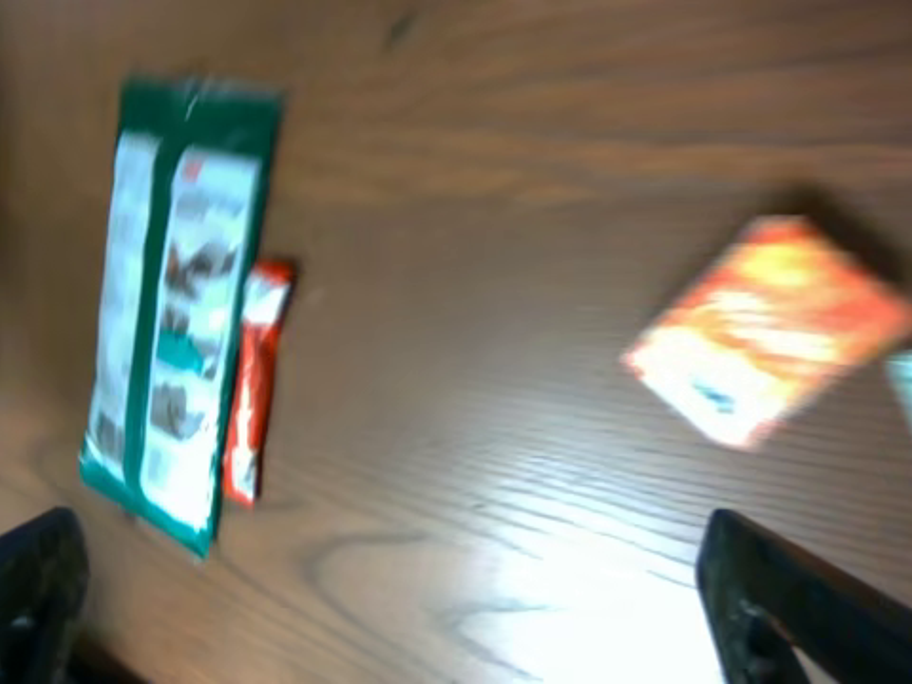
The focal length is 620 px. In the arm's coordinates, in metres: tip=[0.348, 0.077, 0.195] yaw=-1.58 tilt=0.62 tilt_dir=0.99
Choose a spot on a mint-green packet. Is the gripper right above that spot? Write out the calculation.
Mint-green packet: pixel (198, 124)
Going straight down, the gripper lands at: (627, 376)
Gap right in the image: about -0.252 m
Gap up in the image: about 0.133 m
Image right, in the arm's axes = (cos(yaw), sin(yaw)) = (cos(-1.58), sin(-1.58)) = (-0.009, -1.000)
Image up, in the arm's axes = (-sin(yaw), cos(yaw)) = (1.000, -0.009)
Move = gap right * image right + gap up * image up = -0.252 * (-0.009, -1.000) + 0.133 * (1.000, -0.009) = (0.135, 0.251) m
Target = tip + move = (0.348, 0.077) + (0.135, 0.251) = (0.483, 0.328) m
Distance to move = sqrt(0.135^2 + 0.251^2) = 0.285 m
Lined up (within 0.02 m)? 0.285 >= 0.02, so no
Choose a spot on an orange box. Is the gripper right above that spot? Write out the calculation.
Orange box: pixel (785, 316)
Going straight down, the gripper lands at: (627, 376)
Gap right in the image: about 0.056 m
Gap up in the image: about 0.031 m
Image right, in the arm's axes = (cos(yaw), sin(yaw)) = (cos(-1.58), sin(-1.58)) = (-0.009, -1.000)
Image up, in the arm's axes = (-sin(yaw), cos(yaw)) = (1.000, -0.009)
Move = gap right * image right + gap up * image up = 0.056 * (-0.009, -1.000) + 0.031 * (1.000, -0.009) = (0.030, -0.056) m
Target = tip + move = (0.348, 0.077) + (0.030, -0.056) = (0.378, 0.021) m
Distance to move = sqrt(0.030^2 + (-0.056)^2) = 0.064 m
Lined up (within 0.02 m)? 0.064 >= 0.02, so no
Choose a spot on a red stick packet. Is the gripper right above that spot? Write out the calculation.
Red stick packet: pixel (270, 278)
Going straight down, the gripper lands at: (627, 376)
Gap right in the image: about -0.194 m
Gap up in the image: about 0.039 m
Image right, in the arm's axes = (cos(yaw), sin(yaw)) = (cos(-1.58), sin(-1.58)) = (-0.009, -1.000)
Image up, in the arm's axes = (-sin(yaw), cos(yaw)) = (1.000, -0.009)
Move = gap right * image right + gap up * image up = -0.194 * (-0.009, -1.000) + 0.039 * (1.000, -0.009) = (0.041, 0.194) m
Target = tip + move = (0.348, 0.077) + (0.041, 0.194) = (0.389, 0.271) m
Distance to move = sqrt(0.041^2 + 0.194^2) = 0.198 m
Lined up (within 0.02 m)? 0.198 >= 0.02, so no
